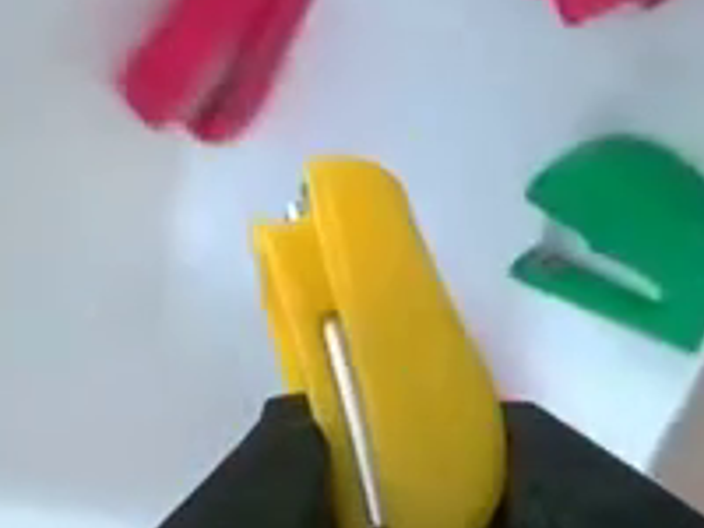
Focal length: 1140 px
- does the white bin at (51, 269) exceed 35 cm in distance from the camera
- no
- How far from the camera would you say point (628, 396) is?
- Looking through the camera, point (628, 396) is about 19.6 cm away.
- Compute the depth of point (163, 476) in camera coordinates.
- Looking through the camera, point (163, 476) is about 22.7 cm away.
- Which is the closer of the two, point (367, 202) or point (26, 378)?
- Between point (367, 202) and point (26, 378), the one that comes first in depth is point (367, 202).
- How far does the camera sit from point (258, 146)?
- The distance between the lens and point (258, 146) is 23.4 cm.
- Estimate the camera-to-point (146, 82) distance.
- The estimated depth of point (146, 82) from the camera is 22.0 cm.
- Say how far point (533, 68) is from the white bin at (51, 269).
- The direct distance between point (533, 68) and the white bin at (51, 269) works out to 10.3 cm.
